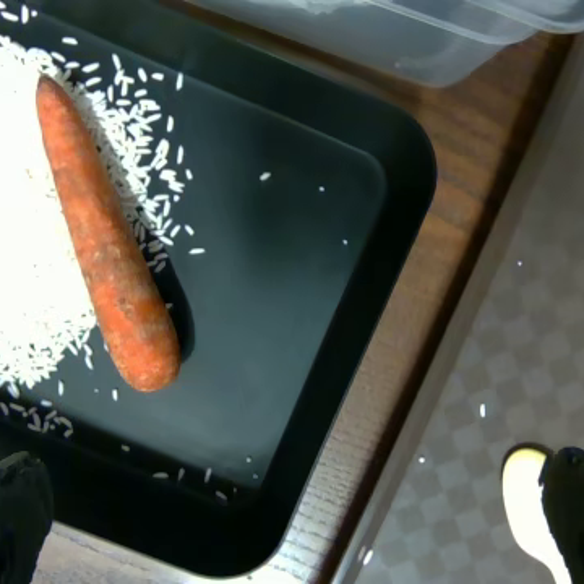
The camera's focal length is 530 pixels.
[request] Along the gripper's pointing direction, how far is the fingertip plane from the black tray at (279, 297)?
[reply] approximately 13.2 centimetres
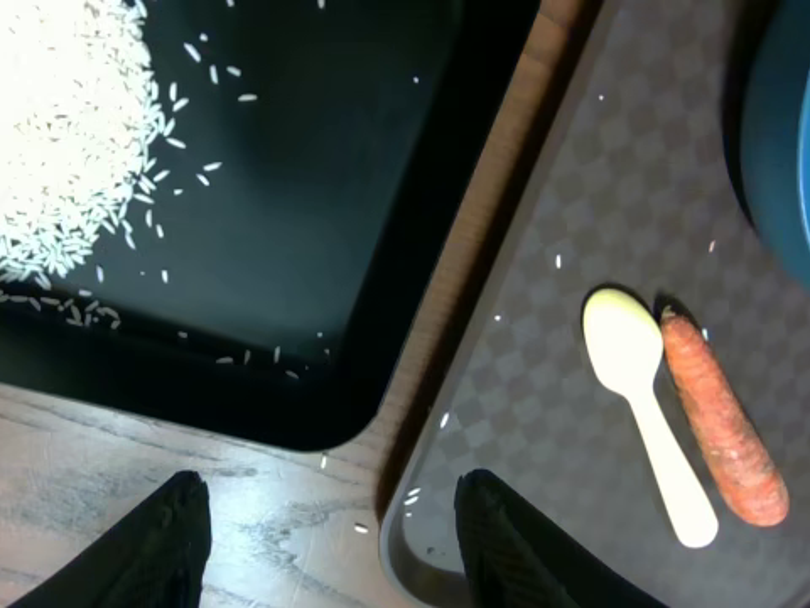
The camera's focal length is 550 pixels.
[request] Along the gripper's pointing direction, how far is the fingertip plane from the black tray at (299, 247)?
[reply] approximately 13.1 centimetres
